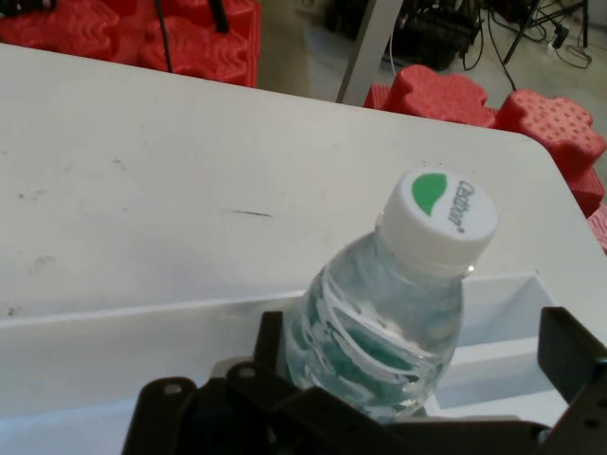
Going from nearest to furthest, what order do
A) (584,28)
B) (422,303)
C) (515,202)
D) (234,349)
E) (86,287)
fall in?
1. (422,303)
2. (234,349)
3. (86,287)
4. (515,202)
5. (584,28)

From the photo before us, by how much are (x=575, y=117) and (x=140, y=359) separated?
66.1 cm

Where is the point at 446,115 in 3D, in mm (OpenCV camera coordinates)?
(166, -131, 671)

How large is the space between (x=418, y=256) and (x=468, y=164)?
1.250 ft

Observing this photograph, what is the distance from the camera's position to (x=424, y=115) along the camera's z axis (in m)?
0.660

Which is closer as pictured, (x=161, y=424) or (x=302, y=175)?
(x=161, y=424)

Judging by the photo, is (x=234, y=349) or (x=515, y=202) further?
(x=515, y=202)

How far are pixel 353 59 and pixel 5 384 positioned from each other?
99.5cm

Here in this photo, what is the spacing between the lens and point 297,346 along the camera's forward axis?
0.709 ft

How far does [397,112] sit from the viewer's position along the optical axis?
69.0 cm

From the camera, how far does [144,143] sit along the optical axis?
447 millimetres

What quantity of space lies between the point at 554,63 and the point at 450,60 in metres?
0.517

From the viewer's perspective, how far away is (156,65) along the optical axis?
24.14 inches

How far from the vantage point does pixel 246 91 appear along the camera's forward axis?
0.527m

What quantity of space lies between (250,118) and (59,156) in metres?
0.161

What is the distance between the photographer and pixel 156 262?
371mm

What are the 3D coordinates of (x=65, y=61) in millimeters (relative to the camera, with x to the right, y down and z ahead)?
(-203, -142, 495)

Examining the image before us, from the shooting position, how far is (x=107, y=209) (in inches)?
15.42

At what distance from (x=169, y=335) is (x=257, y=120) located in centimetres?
27.7

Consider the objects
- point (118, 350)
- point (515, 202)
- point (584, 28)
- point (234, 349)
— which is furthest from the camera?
point (584, 28)

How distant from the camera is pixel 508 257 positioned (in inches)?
17.83

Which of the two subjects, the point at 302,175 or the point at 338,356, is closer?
the point at 338,356

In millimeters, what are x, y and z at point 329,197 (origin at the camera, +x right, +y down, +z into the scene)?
(20, -23, 453)
